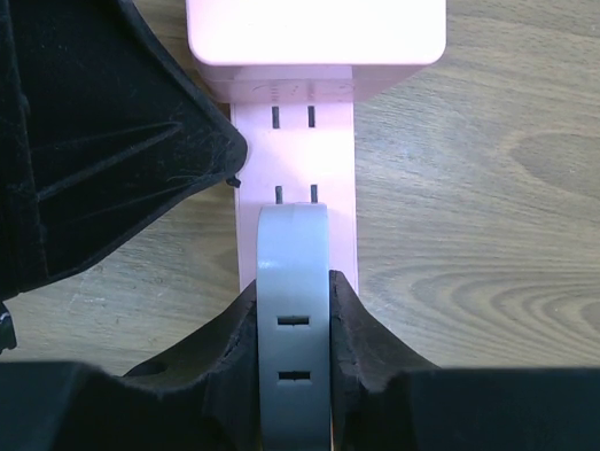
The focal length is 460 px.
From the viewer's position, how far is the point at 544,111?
0.614 feet

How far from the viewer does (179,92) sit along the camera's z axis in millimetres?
114

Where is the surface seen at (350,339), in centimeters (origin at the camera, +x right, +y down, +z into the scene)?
(1.0, 2.3, 9.2)

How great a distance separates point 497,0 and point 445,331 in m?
0.139

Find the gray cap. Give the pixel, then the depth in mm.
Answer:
(293, 339), 104 mm

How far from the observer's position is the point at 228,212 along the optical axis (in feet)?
0.595

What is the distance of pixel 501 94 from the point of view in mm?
185

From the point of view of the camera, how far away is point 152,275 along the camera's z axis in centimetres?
18.2

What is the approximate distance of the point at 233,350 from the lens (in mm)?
89

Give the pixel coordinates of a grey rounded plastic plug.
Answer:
[293, 246]

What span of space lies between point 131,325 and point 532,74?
19.5 cm

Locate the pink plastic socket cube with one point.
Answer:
[316,6]

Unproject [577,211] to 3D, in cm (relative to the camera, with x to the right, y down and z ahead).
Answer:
(12.3, -0.6, 19.5)

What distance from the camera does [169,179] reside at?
0.123 m

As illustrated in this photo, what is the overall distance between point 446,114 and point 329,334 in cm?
11.9

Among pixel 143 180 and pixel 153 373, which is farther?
pixel 143 180

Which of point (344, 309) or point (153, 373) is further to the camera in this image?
point (344, 309)

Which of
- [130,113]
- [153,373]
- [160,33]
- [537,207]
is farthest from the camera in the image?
[537,207]

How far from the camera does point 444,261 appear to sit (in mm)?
192

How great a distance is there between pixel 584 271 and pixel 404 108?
111 millimetres
